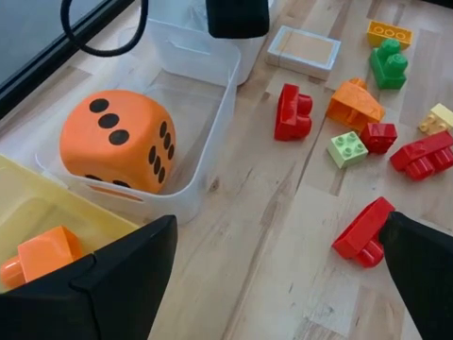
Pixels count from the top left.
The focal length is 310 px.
Identify whether the orange block at x=41, y=257 is left or right of the gripper in the image. Reply in plain English. For the orange block at x=41, y=257, it's left.
teleop check: sideways distance from claw to the orange die at x=116, y=140? No need to be exact. Reply in plain English. Something like 5 inches to the left.
in gripper-cam coordinates, is the red block at x=365, y=229 an up move or a down move? Reply in plain English. Camera frame says down.
Robot self-check: advance 3 inches in gripper direction; still short of the orange block at x=41, y=257? Yes or no? yes
